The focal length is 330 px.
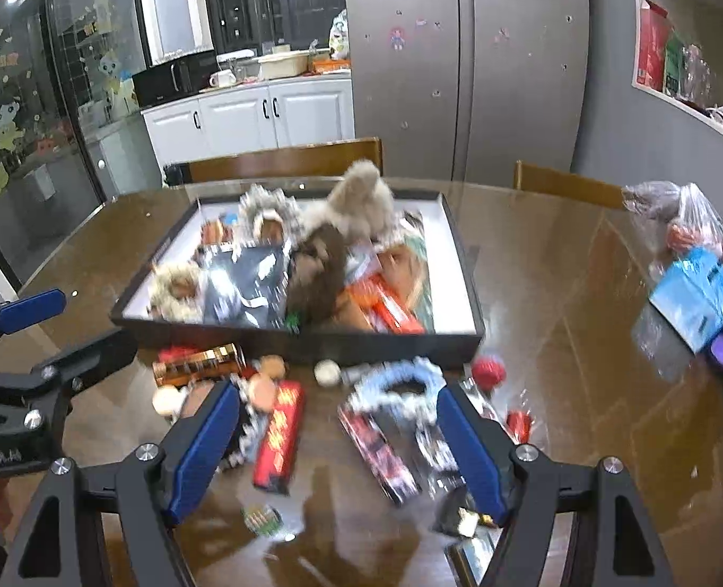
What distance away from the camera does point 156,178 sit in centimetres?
190.6

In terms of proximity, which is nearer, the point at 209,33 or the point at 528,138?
the point at 528,138

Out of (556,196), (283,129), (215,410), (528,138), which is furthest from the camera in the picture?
(283,129)

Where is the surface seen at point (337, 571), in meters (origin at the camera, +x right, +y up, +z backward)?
(-0.010, -0.163, -0.139)

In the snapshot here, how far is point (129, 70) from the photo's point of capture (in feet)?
4.343

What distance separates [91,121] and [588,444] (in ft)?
8.162

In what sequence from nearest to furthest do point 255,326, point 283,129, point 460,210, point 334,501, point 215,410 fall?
point 215,410, point 334,501, point 255,326, point 460,210, point 283,129

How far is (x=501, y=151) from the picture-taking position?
1.105m

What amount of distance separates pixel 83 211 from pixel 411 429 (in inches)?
80.82

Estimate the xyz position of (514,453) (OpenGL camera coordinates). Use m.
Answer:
(0.042, -0.043, -0.073)

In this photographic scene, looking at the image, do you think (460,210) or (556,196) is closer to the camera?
(460,210)

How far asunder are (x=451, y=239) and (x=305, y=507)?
26.8 centimetres

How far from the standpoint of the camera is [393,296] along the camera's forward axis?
10.57 inches

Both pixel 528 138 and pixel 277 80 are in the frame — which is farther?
pixel 277 80

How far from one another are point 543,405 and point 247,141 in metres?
1.850

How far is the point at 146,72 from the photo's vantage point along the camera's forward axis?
125.9 centimetres

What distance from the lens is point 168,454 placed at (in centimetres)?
6.8

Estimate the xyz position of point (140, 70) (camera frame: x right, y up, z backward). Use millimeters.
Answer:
(-1450, 1527, -1420)

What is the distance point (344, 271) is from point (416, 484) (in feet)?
0.517

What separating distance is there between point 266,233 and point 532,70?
118.6 cm

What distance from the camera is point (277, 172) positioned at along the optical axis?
0.591 metres

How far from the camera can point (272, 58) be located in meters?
1.333

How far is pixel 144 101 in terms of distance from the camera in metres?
1.395
